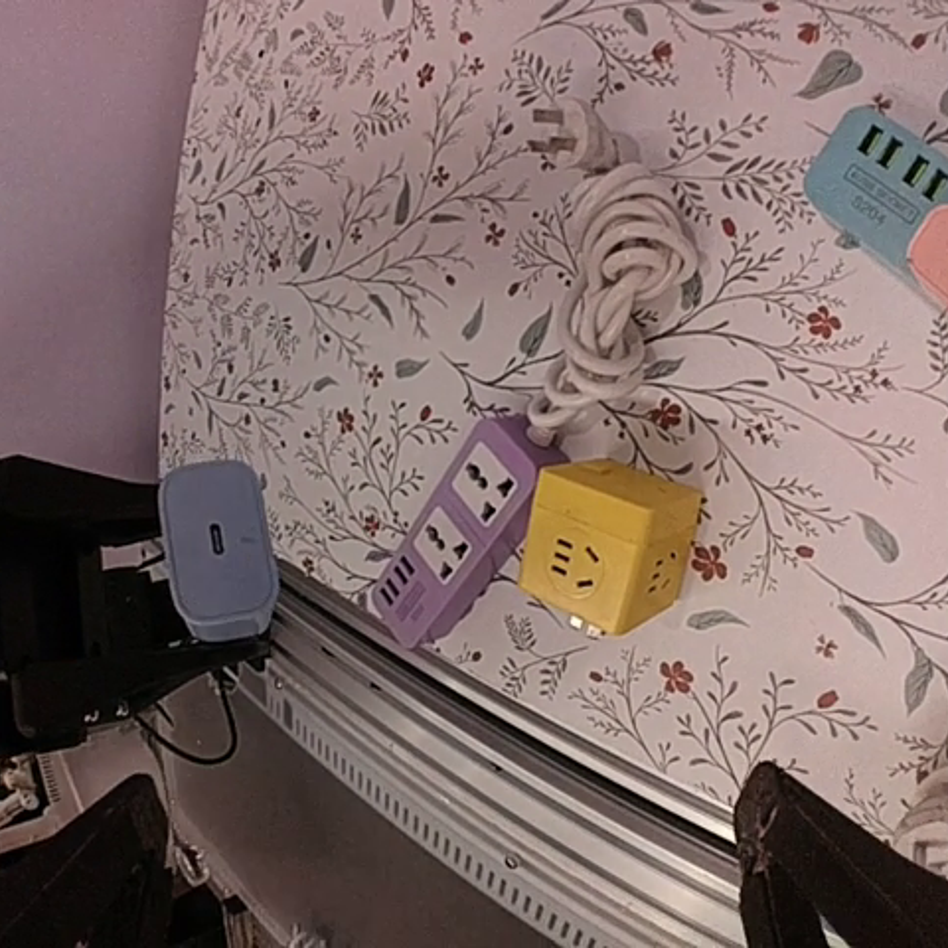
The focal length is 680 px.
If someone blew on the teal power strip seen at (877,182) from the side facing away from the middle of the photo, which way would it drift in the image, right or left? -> left
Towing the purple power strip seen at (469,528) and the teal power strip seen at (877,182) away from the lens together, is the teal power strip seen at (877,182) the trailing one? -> yes
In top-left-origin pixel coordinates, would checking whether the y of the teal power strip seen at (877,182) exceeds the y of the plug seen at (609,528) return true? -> no
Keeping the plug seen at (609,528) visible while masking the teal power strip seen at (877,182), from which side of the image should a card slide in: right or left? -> right
